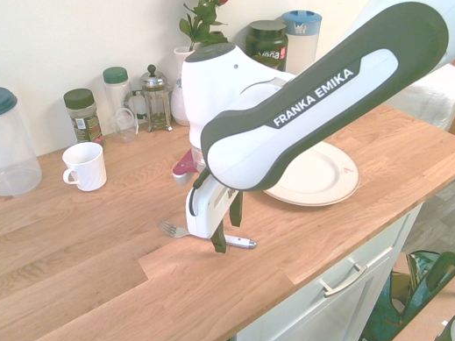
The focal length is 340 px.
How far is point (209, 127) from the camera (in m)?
0.371
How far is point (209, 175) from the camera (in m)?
0.505
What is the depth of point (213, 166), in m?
0.374
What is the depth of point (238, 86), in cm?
43.2
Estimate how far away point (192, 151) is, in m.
0.511
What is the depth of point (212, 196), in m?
0.489
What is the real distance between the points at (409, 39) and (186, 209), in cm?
34.1
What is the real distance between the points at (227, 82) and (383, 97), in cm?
19.6
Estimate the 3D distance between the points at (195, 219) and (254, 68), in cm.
22.2
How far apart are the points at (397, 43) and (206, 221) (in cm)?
32.4
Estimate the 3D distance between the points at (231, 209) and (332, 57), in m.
0.413
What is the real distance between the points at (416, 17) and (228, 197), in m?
0.363
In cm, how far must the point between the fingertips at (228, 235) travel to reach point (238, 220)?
3.6
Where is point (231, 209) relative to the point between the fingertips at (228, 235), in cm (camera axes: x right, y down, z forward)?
0.5, -4.6, 1.0
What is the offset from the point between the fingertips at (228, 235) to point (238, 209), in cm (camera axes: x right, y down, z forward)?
1.8, -4.7, 0.2
